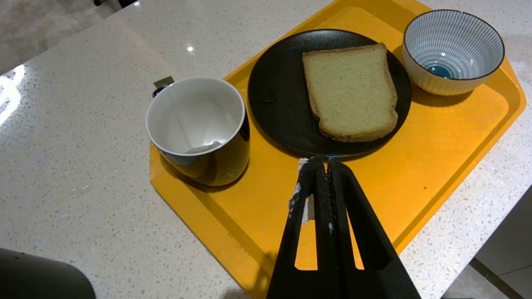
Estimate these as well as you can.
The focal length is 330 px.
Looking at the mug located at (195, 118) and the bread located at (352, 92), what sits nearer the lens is the mug.
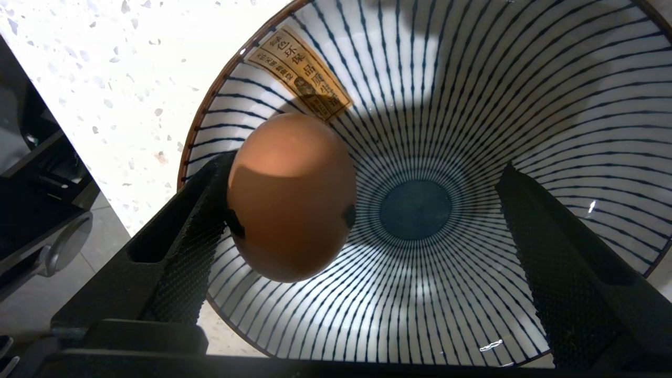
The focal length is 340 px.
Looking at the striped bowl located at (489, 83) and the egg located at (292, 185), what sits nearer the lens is the egg.
